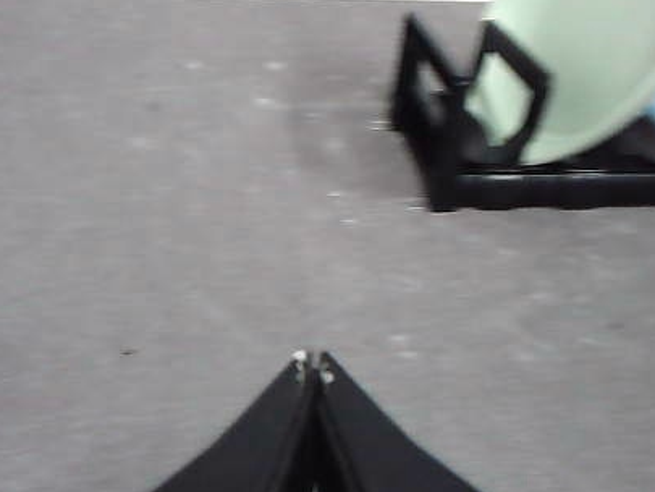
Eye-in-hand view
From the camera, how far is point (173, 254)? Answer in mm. around 362mm
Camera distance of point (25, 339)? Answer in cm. around 30.5cm
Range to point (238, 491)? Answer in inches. around 3.3in
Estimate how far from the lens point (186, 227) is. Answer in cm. around 38.3cm
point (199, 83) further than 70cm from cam nope
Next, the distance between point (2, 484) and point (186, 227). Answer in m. around 0.166m
